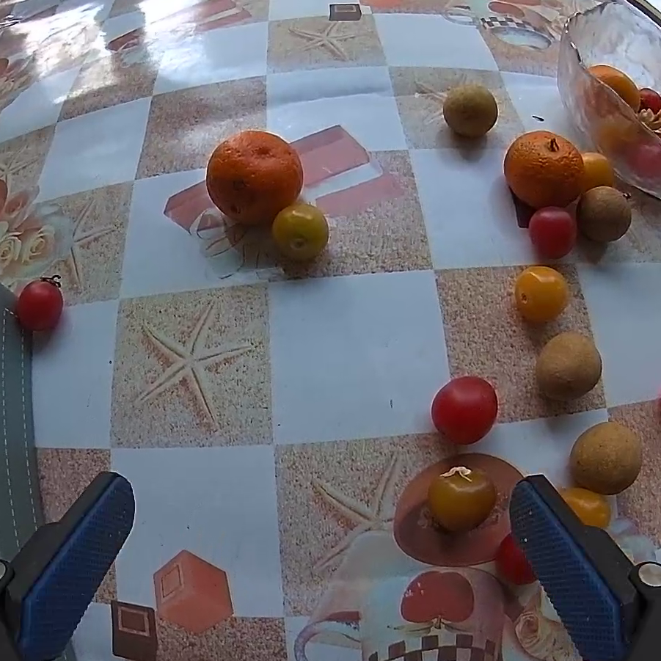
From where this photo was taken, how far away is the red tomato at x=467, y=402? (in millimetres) 142 millimetres
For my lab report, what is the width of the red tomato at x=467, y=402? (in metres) 0.023 metres
